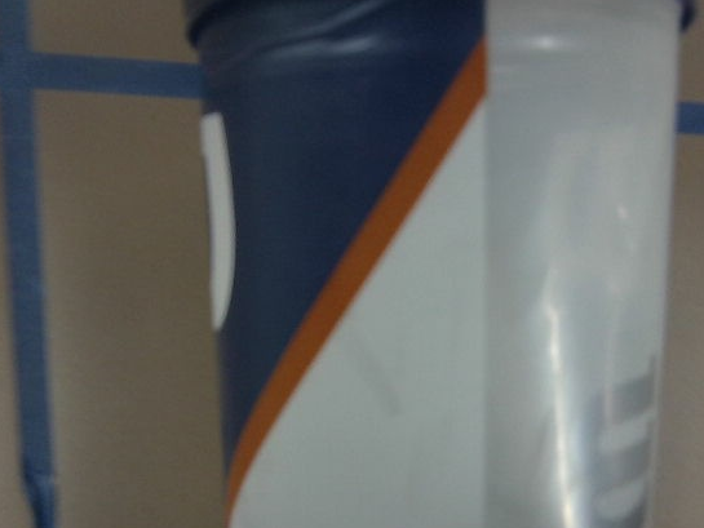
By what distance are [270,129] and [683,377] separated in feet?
0.545

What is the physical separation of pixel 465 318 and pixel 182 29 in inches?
4.71

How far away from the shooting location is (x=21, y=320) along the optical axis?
181 mm

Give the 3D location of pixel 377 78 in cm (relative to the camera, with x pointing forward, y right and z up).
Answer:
(9.7, 0.4, 3.0)

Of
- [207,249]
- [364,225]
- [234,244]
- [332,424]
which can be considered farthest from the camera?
[207,249]

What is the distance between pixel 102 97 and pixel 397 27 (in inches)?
4.58

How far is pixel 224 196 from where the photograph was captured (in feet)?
0.467

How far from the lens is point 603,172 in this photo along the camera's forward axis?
0.152 metres

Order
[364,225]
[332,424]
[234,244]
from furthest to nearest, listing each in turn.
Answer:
[234,244] → [364,225] → [332,424]

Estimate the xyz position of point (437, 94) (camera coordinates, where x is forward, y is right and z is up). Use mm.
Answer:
(107, 15, 30)

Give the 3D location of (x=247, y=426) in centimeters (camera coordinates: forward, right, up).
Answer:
(11.0, -1.9, -3.0)

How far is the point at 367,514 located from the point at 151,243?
11.9 centimetres

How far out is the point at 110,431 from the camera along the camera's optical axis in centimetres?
18.7

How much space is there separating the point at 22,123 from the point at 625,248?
0.564 feet

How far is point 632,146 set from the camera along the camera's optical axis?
15.8cm

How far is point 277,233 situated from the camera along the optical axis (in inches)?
4.48

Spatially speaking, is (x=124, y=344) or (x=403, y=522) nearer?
(x=403, y=522)

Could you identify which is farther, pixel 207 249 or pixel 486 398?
pixel 207 249

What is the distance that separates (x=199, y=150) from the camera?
17.9 centimetres

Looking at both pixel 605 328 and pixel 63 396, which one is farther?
pixel 63 396

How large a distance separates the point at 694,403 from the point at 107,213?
0.658 ft

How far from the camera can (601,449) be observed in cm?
13.3

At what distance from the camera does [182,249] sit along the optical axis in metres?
0.182
